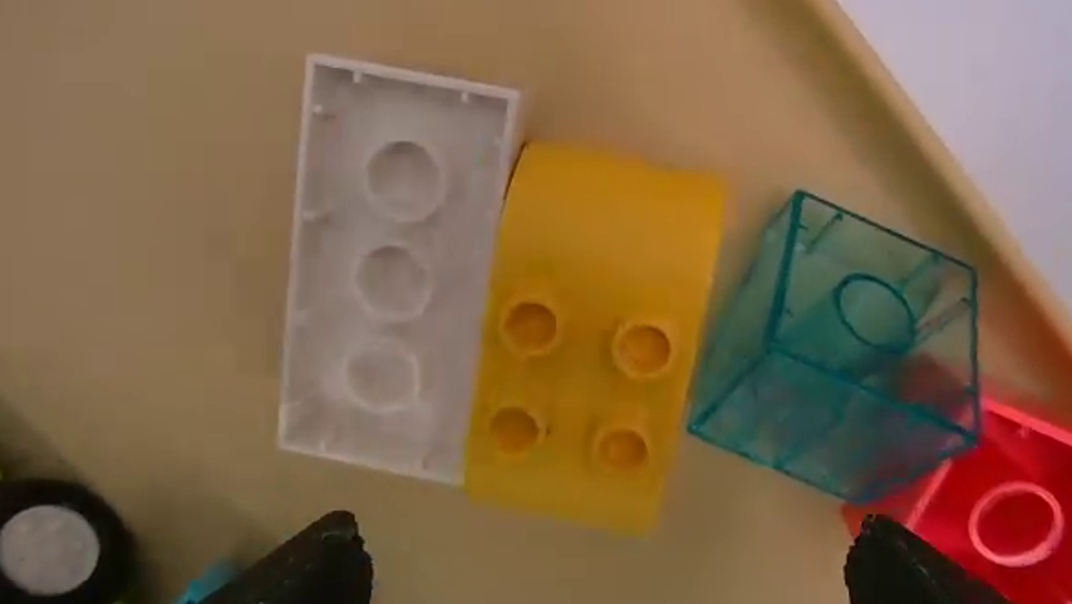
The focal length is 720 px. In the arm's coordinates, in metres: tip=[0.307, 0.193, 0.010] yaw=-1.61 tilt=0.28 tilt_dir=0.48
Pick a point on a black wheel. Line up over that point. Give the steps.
Black wheel: at (53, 559)
Going straight down, the gripper lands at: (618, 501)
Gap right in the image ≈ -0.101 m
Gap up in the image ≈ -0.019 m
Image right, in the arm's axes = (cos(yaw), sin(yaw)) = (cos(-1.61), sin(-1.61)) = (-0.039, -0.999)
Image up, in the arm's axes = (-sin(yaw), cos(yaw)) = (0.999, -0.039)
Move = gap right × image right + gap up × image up = -0.101 × (-0.039, -0.999) + (-0.019) × (0.999, -0.039) = (-0.015, 0.102) m
Goal = tip + move = (0.307, 0.193) + (-0.015, 0.102) = (0.292, 0.295) m
Length of the move = √((-0.015)² + 0.102²) = 0.103 m
Lined up before moving (within 0.02 m)? 0.103 ≥ 0.02, so no
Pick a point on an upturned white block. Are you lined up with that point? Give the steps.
Upturned white block: at (396, 269)
Going straight down, the gripper lands at: (618, 501)
Gap right in the image ≈ -0.035 m
Gap up in the image ≈ 0.035 m
Image right, in the arm's axes = (cos(yaw), sin(yaw)) = (cos(-1.61), sin(-1.61)) = (-0.039, -0.999)
Image up, in the arm's axes = (-sin(yaw), cos(yaw)) = (0.999, -0.039)
Move = gap right × image right + gap up × image up = -0.035 × (-0.039, -0.999) + 0.035 × (0.999, -0.039) = (0.036, 0.034) m
Goal = tip + move = (0.307, 0.193) + (0.036, 0.034) = (0.343, 0.227) m
Length of the move = √(0.036² + 0.034²) = 0.050 m
Lined up (within 0.02 m)? 0.050 ≥ 0.02, so no
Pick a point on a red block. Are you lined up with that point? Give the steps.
Red block: at (1029, 517)
Going straight down, the gripper lands at: (618, 501)
Gap right in the image ≈ 0.061 m
Gap up in the image ≈ -0.002 m
Image right, in the arm's axes = (cos(yaw), sin(yaw)) = (cos(-1.61), sin(-1.61)) = (-0.039, -0.999)
Image up, in the arm's axes = (-sin(yaw), cos(yaw)) = (0.999, -0.039)
Move = gap right × image right + gap up × image up = 0.061 × (-0.039, -0.999) + (-0.002) × (0.999, -0.039) = (-0.004, -0.061) m
Goal = tip + move = (0.307, 0.193) + (-0.004, -0.061) = (0.303, 0.132) m
Length of the move = √((-0.004)² + (-0.061)²) = 0.061 m
Lined up (within 0.02 m)? 0.061 ≥ 0.02, so no
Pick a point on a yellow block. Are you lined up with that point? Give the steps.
Yellow block: at (591, 341)
Going straight down, the gripper lands at: (618, 501)
Gap right in the image ≈ -0.003 m
Gap up in the image ≈ 0.026 m
Image right, in the arm's axes = (cos(yaw), sin(yaw)) = (cos(-1.61), sin(-1.61)) = (-0.039, -0.999)
Image up, in the arm's axes = (-sin(yaw), cos(yaw)) = (0.999, -0.039)
Move = gap right × image right + gap up × image up = -0.003 × (-0.039, -0.999) + 0.026 × (0.999, -0.039) = (0.026, 0.002) m
Goal = tip + move = (0.307, 0.193) + (0.026, 0.002) = (0.333, 0.195) m
Length of the move = √(0.026² + 0.002²) = 0.026 m
Lined up (within 0.02 m)? 0.026 ≥ 0.02, so no
